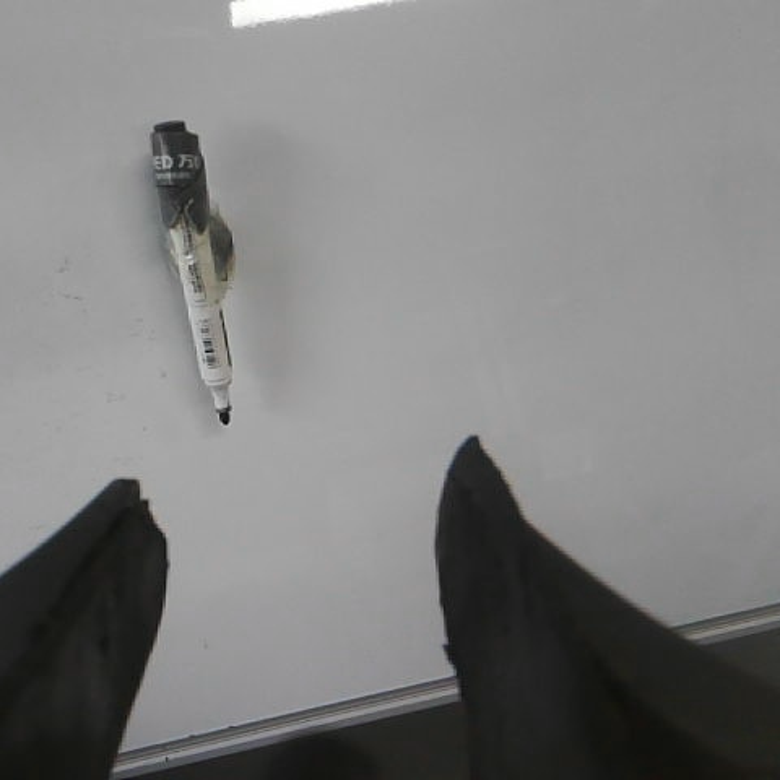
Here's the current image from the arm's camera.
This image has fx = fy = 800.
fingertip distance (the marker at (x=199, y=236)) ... 23 centimetres.
